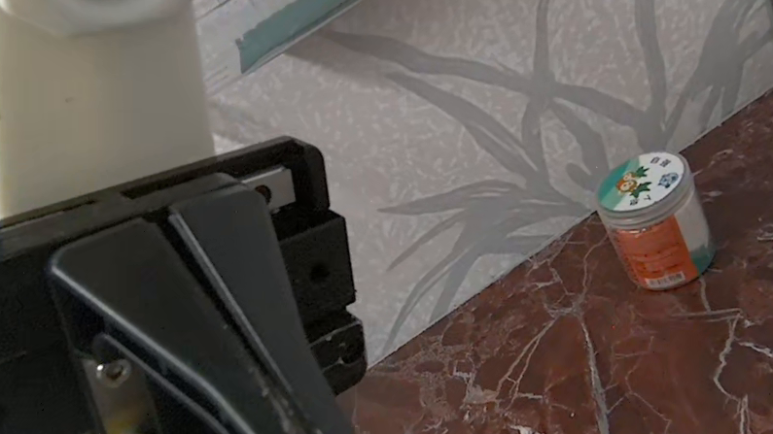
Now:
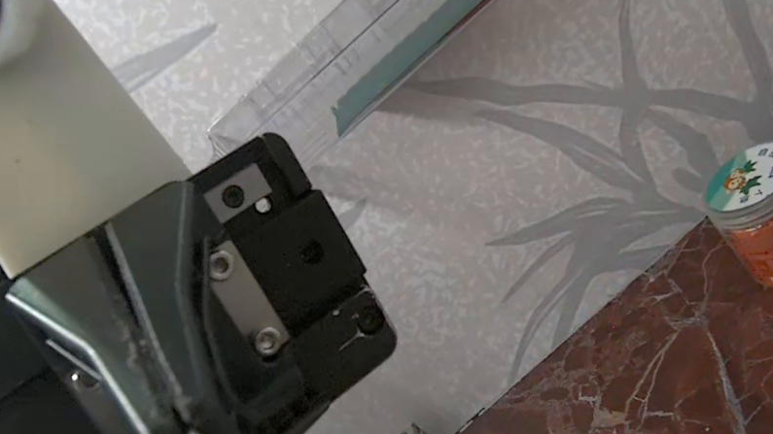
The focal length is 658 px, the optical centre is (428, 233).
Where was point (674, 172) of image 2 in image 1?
[567, 166]
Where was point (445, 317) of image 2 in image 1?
hidden
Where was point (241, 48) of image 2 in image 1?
out of view
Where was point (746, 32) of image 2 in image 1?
[651, 43]
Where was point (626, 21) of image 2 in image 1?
[544, 11]
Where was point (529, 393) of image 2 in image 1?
[404, 364]
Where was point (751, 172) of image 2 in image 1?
[642, 177]
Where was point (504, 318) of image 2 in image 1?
[386, 287]
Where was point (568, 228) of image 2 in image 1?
[461, 205]
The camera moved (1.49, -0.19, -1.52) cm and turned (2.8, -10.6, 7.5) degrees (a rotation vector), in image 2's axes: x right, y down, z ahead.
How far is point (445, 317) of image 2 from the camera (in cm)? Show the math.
In image 1: hidden, so can't triangulate
Estimated depth ≈ 79.0 cm
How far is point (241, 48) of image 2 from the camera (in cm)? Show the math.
In image 1: out of view, so can't triangulate
Estimated depth ≈ 66.5 cm
